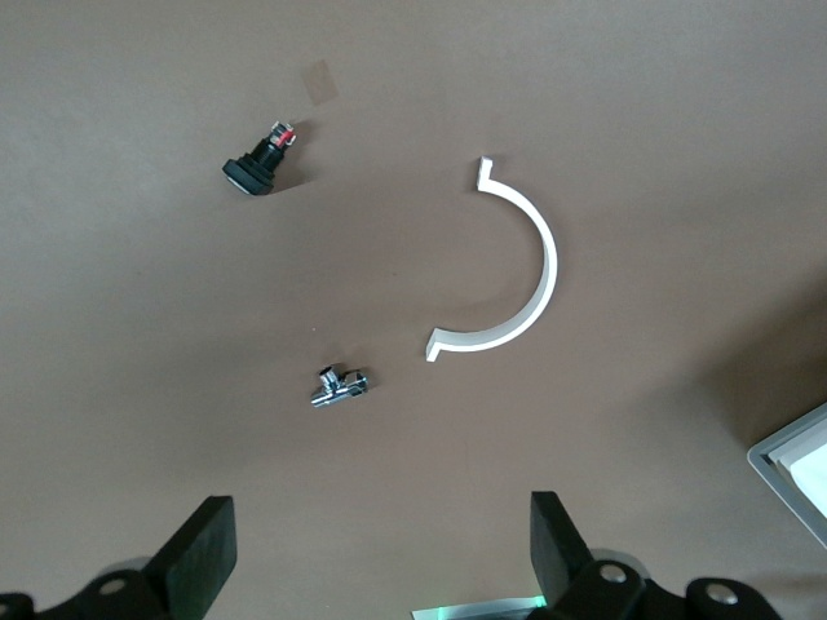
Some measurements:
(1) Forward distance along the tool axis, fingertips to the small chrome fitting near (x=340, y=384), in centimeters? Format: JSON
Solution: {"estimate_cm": 34.1}
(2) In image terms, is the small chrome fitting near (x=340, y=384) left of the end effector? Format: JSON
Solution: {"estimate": true}
